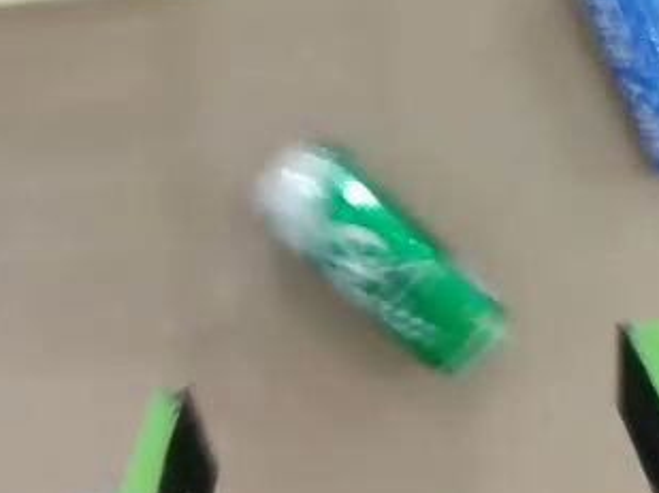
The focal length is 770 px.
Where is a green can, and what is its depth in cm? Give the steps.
Pixel: (316, 199)
Edge pixels: (344, 294), (415, 220)
Size in the image = sqrt((415 - 344)**2 + (294 - 220)**2) = 103 px
Physical size ~ 4.8 cm
Distance from the camera = focal length * physical size / size in the image = 770 * 4.8 / 103 = 35.9 cm
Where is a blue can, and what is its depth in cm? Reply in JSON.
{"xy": [645, 26], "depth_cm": 39.6}
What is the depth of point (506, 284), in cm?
42.9
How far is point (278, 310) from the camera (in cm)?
40.8
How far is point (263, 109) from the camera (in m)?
0.416
